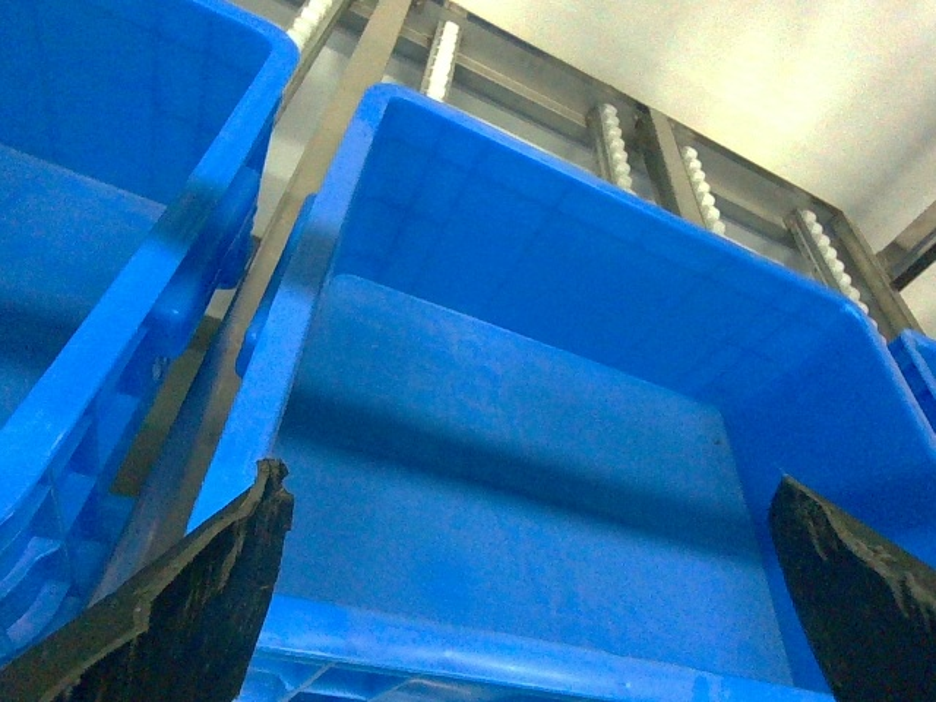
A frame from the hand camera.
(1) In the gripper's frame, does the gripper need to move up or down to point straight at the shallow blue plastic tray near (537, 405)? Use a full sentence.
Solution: To aim directly at the shallow blue plastic tray near (537, 405), the end effector must shift, in its own frame, down.
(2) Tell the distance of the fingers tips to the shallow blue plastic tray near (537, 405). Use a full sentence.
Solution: The distance from the fingertips to the shallow blue plastic tray near (537, 405) is 38 cm.
